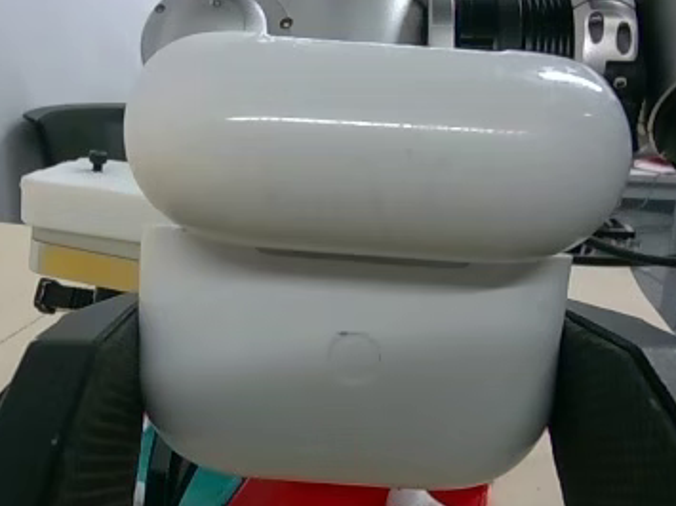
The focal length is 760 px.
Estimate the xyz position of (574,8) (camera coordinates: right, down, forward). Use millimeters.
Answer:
(78, -82, 258)

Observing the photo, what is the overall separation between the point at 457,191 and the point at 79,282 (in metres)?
0.177

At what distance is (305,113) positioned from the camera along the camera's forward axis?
0.075 m

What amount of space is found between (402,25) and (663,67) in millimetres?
86

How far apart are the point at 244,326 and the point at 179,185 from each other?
1.8 cm

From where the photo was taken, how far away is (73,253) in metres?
0.210

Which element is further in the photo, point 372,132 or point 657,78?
point 657,78

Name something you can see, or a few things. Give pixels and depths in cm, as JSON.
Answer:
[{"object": "white case", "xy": [358, 271], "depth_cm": 8.4}]

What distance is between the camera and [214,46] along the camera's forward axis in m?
0.080

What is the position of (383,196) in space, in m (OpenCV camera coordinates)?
(0.004, -0.005, 0.075)

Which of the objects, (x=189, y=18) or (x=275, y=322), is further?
(x=189, y=18)

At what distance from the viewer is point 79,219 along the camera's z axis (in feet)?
0.666

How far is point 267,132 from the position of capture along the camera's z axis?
74mm

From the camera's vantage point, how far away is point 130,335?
3.46 inches

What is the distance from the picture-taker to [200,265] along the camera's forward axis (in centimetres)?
8.5

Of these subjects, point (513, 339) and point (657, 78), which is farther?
point (657, 78)

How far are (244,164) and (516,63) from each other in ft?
0.103

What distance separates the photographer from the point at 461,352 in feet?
0.274
